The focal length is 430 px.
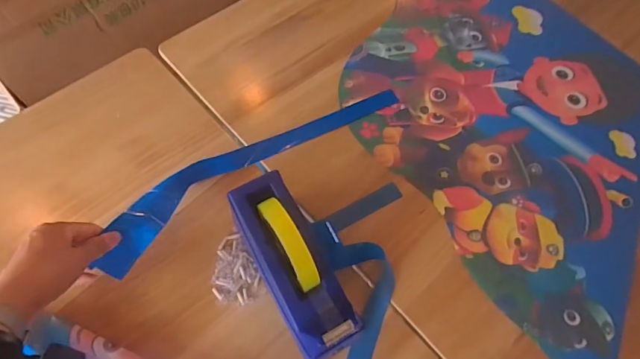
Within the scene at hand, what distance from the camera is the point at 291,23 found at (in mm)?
731

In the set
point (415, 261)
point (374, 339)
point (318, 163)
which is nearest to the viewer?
point (374, 339)

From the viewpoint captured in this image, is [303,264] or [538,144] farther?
[538,144]

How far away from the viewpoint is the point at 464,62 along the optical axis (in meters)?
0.712

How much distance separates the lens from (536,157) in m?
0.631

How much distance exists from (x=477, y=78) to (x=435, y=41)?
9.8 centimetres

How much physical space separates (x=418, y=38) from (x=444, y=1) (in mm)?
113

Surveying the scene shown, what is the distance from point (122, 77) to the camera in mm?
669

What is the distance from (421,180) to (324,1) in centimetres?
38.1

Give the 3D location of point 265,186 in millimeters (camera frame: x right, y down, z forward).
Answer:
(-62, 8, 481)

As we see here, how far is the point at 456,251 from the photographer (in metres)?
0.552

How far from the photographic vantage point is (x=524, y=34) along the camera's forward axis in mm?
754

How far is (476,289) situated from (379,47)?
41.5 centimetres

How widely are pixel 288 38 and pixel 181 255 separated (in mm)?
396

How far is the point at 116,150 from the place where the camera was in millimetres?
613

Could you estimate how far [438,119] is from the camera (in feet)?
2.137

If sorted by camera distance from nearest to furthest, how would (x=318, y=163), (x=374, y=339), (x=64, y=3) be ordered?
(x=374, y=339) → (x=318, y=163) → (x=64, y=3)

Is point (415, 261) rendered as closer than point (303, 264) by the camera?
No

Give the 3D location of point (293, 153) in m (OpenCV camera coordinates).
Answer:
(-0.038, -0.038, 0.613)

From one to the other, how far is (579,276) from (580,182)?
0.142m

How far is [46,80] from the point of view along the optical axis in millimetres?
740

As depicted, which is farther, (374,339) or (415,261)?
(415,261)

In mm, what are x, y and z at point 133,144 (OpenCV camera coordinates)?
(-271, -51, 619)
